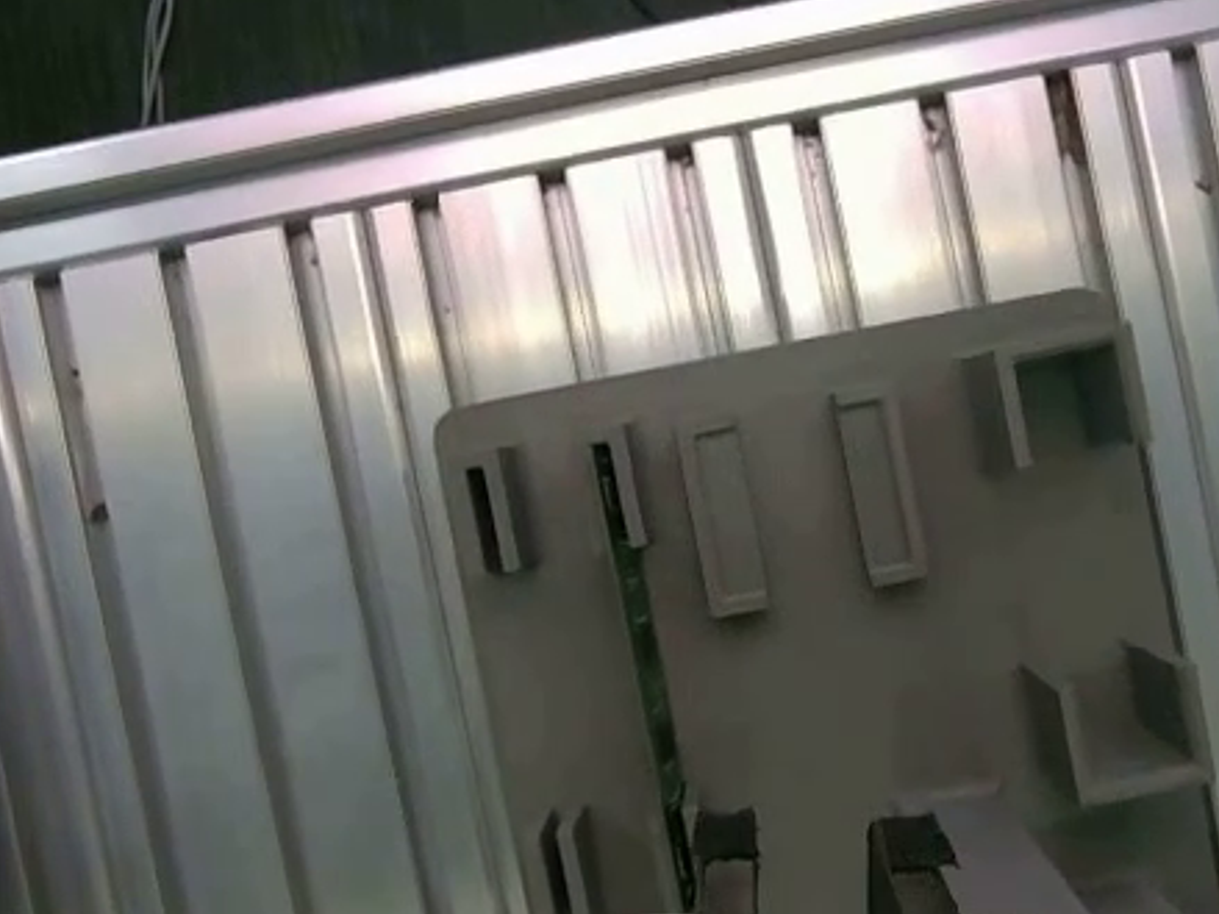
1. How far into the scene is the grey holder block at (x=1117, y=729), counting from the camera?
12.9 in
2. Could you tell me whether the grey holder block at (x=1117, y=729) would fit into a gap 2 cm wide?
No
